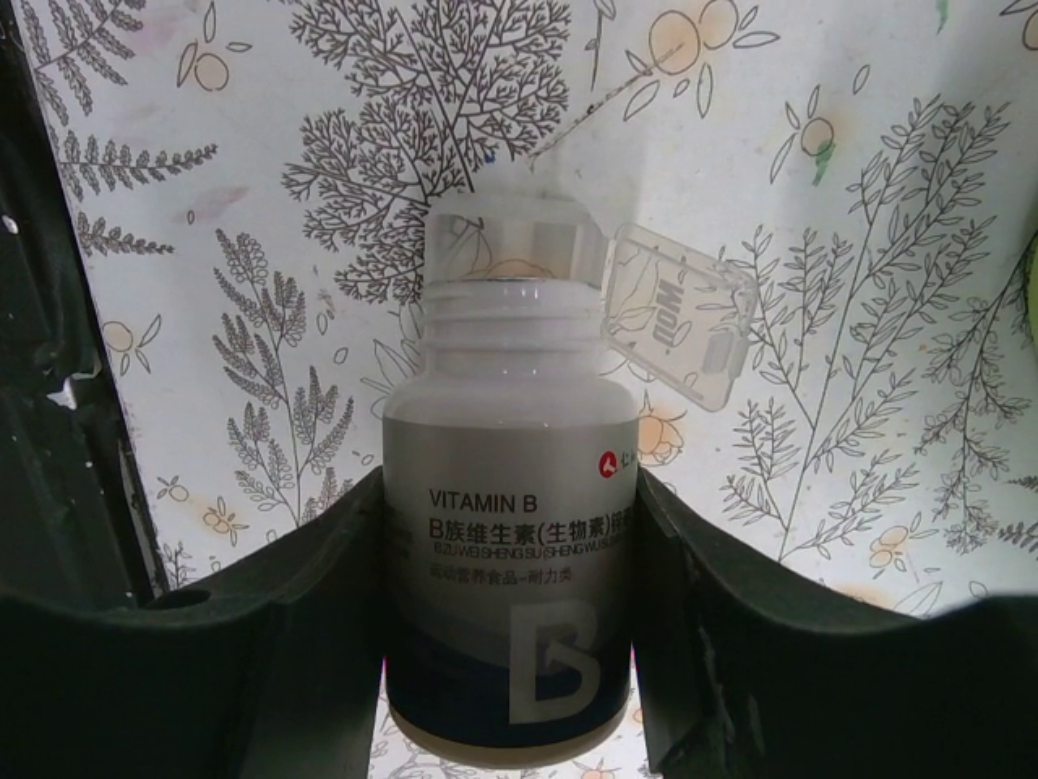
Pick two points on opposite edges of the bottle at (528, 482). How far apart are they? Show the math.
Physical span ≈ 4.5 cm
Edge pixels: (385, 482), (634, 482)
Span in pixels = 634 - 385 = 249 px
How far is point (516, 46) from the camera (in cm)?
13.8
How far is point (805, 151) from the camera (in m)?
0.153
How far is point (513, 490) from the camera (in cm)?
10.4
